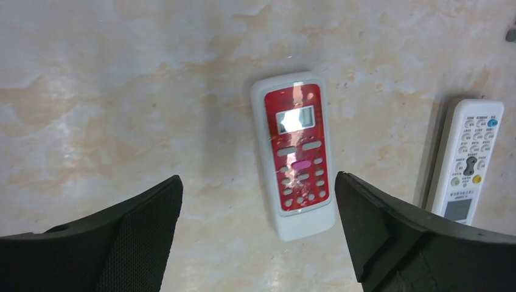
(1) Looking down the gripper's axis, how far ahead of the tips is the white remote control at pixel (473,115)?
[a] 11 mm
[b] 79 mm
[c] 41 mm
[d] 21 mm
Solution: [b] 79 mm
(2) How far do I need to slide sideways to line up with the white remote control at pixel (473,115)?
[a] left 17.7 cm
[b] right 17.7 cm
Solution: [b] right 17.7 cm
